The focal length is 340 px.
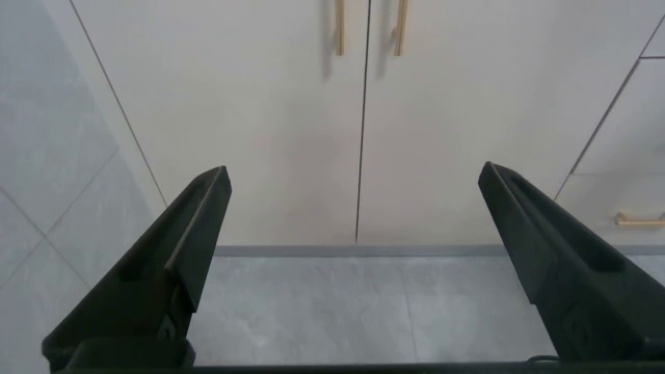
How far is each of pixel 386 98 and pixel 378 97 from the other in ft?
0.039

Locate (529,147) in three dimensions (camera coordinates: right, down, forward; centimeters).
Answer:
(35.6, -7.8, 60.5)

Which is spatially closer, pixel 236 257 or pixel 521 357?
pixel 521 357

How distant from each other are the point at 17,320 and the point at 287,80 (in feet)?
1.530

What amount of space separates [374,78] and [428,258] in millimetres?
554

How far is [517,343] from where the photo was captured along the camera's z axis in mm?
756

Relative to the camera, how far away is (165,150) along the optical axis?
1.973 feet

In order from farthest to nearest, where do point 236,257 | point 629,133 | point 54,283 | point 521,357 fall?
point 236,257, point 521,357, point 629,133, point 54,283

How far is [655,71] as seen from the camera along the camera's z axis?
512 millimetres

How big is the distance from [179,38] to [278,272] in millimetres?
600

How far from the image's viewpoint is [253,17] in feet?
1.488

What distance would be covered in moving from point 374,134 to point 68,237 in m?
0.492

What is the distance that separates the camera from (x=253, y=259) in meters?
0.905

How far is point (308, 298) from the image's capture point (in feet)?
2.746

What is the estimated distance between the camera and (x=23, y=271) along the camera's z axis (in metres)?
0.412

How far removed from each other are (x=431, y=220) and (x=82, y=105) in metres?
0.670

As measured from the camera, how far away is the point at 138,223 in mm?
653

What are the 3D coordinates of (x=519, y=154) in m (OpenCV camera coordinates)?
(0.343, -0.066, 0.616)

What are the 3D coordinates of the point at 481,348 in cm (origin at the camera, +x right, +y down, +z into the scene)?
(33.6, 35.5, 75.1)

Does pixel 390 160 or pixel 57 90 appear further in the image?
pixel 390 160

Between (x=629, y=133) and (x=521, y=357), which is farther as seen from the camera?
(x=521, y=357)

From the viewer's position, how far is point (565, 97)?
0.539 m

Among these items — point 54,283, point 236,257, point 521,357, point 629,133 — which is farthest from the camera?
point 236,257
